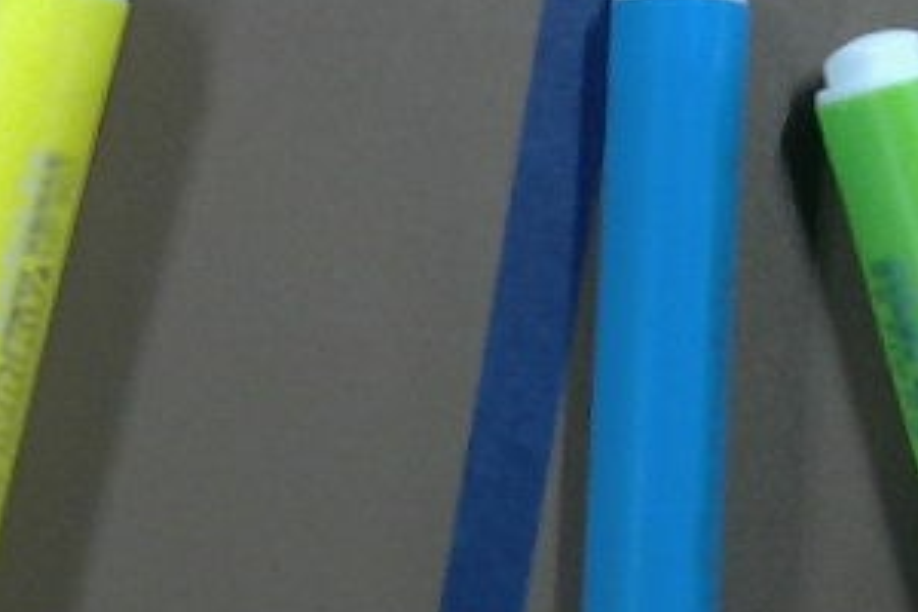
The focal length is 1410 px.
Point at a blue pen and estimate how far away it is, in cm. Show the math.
Position in the image: (674, 96)
Opposite edges: (591, 415), (723, 421)
Size in pixels = √((723 − 591)² + (421 − 415)²) = 132 px
Actual size ≈ 1.4 cm
Distance from the camera = focal length × actual size ÷ size in pixels = 1410 × 1.4 ÷ 132 = 15.0 cm
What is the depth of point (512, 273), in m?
0.170
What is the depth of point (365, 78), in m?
0.172
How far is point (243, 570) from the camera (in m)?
0.169
